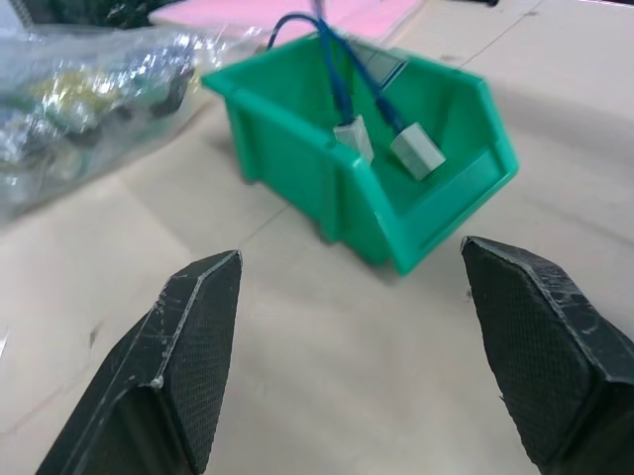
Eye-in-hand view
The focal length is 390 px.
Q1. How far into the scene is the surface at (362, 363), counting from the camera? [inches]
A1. 7.3 in

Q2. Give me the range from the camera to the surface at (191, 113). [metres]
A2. 0.309 m

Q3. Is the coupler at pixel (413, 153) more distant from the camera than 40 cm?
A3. No

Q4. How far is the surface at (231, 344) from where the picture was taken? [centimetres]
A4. 9.0 cm

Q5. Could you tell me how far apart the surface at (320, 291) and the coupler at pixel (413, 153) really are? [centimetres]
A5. 11.6 cm

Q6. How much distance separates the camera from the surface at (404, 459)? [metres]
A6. 0.153 m

